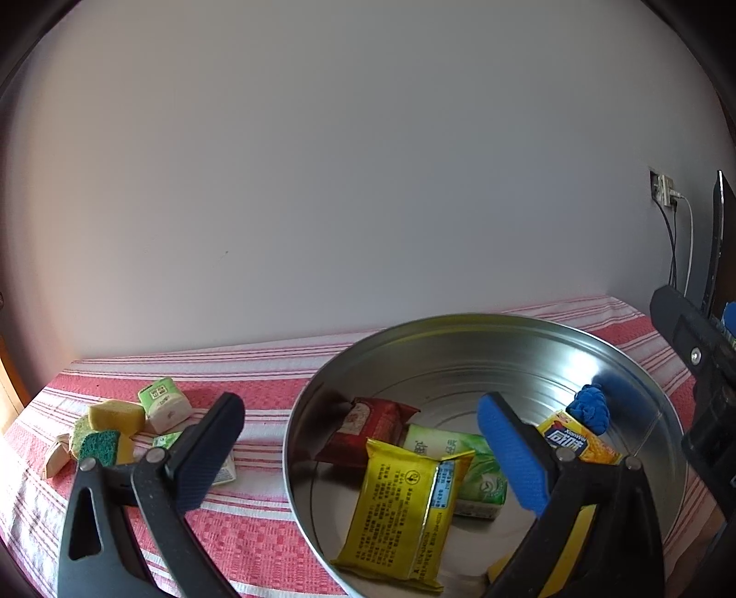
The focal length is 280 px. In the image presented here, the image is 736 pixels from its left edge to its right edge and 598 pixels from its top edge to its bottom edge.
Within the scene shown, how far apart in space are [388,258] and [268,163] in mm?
201

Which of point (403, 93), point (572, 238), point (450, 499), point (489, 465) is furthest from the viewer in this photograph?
point (572, 238)

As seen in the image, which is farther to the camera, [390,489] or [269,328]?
[269,328]

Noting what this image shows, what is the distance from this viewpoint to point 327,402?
0.630 feet

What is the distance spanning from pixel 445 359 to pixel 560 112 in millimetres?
454

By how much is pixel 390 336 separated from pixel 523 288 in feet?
0.98

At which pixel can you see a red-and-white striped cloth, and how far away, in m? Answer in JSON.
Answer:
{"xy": [258, 382], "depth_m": 0.299}

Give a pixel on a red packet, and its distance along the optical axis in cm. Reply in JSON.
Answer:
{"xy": [368, 428], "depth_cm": 18.0}

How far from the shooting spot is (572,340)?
8.25 inches

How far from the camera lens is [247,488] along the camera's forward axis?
16.9 cm

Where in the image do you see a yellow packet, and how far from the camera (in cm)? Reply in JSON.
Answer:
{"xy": [400, 506], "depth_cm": 11.6}

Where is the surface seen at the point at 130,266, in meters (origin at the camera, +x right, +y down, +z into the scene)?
(-0.364, -0.072, 0.332)

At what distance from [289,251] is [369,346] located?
0.19 metres

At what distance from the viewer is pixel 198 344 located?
1.291 ft

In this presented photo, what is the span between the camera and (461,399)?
0.24 m

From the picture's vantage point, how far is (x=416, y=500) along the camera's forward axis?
117 millimetres

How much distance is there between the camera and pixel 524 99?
28.2 cm

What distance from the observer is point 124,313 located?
35.9 centimetres

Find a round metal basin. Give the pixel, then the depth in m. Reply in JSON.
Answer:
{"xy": [460, 327], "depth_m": 0.255}

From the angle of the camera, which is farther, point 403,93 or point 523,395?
point 403,93

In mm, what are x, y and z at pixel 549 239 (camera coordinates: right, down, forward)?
(305, -118, 376)

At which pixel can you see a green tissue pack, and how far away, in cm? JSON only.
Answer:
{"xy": [485, 477], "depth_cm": 13.1}
